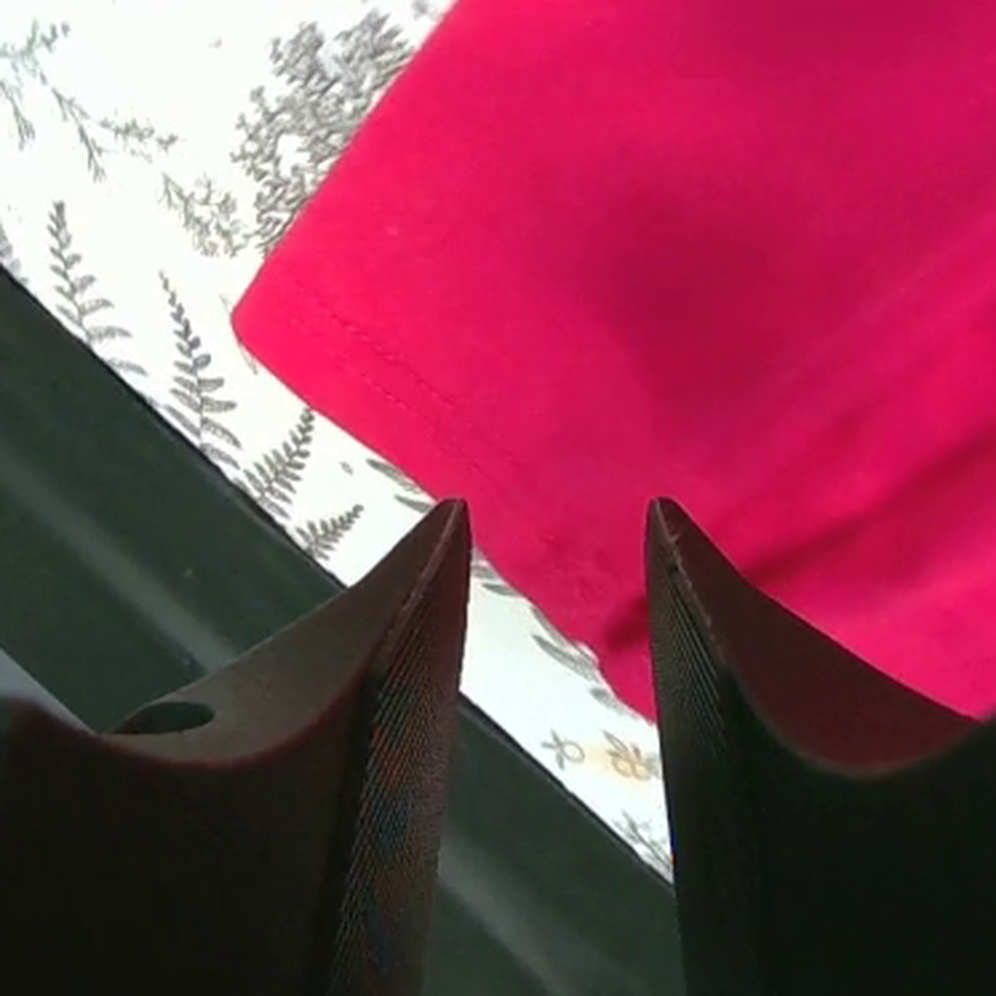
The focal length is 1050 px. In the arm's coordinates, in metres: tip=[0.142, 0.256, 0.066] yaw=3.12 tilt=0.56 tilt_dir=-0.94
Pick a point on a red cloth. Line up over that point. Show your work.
Red cloth: pixel (898, 174)
Where the gripper would land: (658, 379)
Gap right in the picture ≈ 0.037 m
Gap up in the picture ≈ 0.042 m
Picture right, in the arm's axes = (cos(yaw), sin(yaw)) = (cos(3.12), sin(3.12)) = (-1.000, 0.022)
Picture up, in the arm's axes = (-sin(yaw), cos(yaw)) = (-0.022, -1.000)
Move = gap right * picture right + gap up * picture up = 0.037 * (-1.000, 0.022) + 0.042 * (-0.022, -1.000) = (-0.038, -0.041) m
New position = tip + move = (0.142, 0.256) + (-0.038, -0.041) = (0.104, 0.215) m
Distance to move = sqrt((-0.038)^2 + (-0.041)^2) = 0.056 m
Lined up before the move (within 0.02 m)? 0.056 >= 0.02, so no
